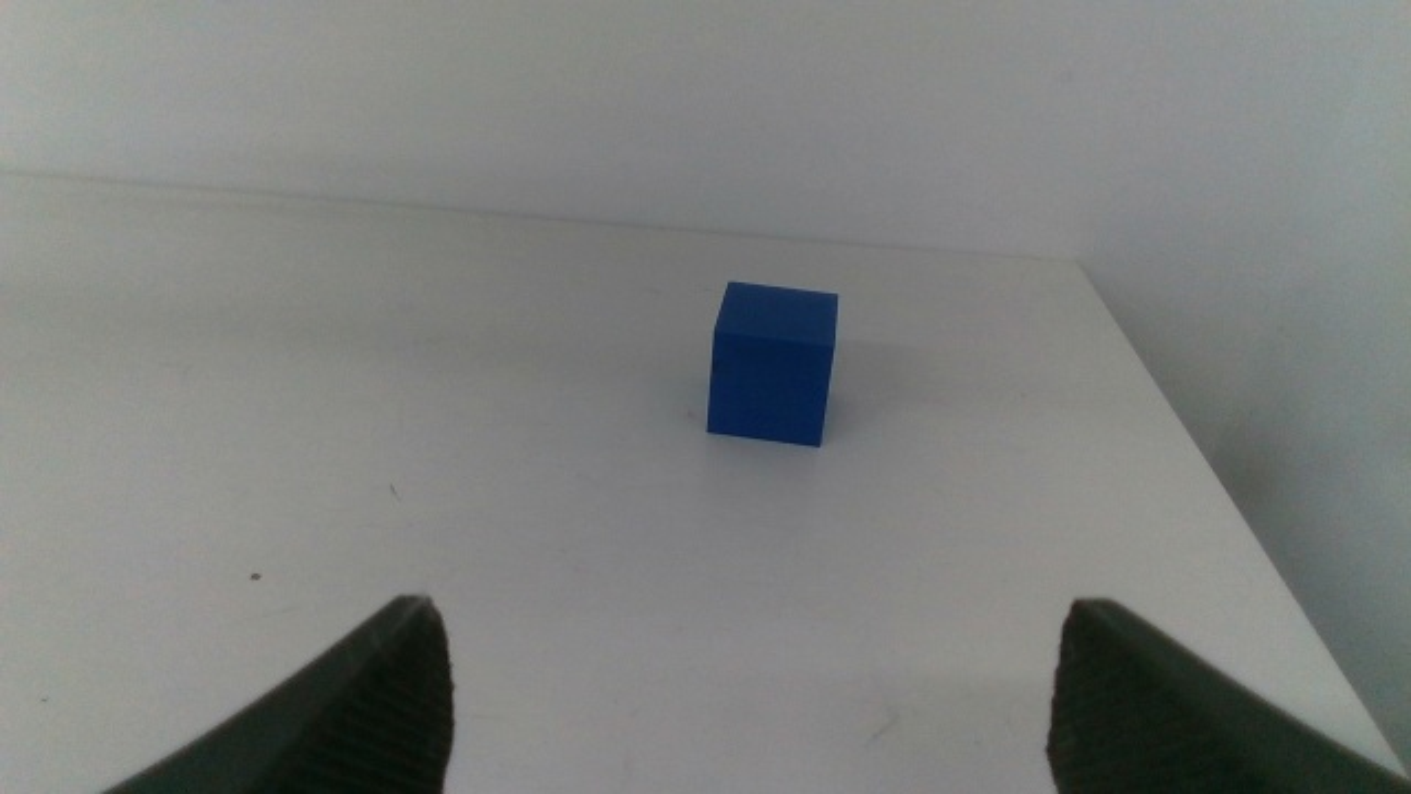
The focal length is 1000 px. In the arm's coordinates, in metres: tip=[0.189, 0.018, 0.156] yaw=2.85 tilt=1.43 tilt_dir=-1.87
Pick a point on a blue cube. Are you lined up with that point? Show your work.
Blue cube: at (774, 362)
Spot straight below the gripper: below the image
Offset right in the image ≈ 0.028 m
Offset up in the image ≈ 0.287 m
Image right, in the arm's axes = (cos(yaw), sin(yaw)) = (cos(2.85), sin(2.85)) = (-0.958, 0.287)
Image up, in the arm's axes = (-sin(yaw), cos(yaw)) = (-0.287, -0.958)
Move = offset right × image right + offset up × image up = 0.028 × (-0.958, 0.287) + 0.287 × (-0.287, -0.958) = (-0.109, -0.267) m
New position = tip + move = (0.189, 0.018) + (-0.109, -0.267) = (0.080, -0.249) m
Length of the move = √((-0.109)² + (-0.267)²) = 0.288 m
Lined up (within 0.02 m)? 0.288 ≥ 0.02, so no
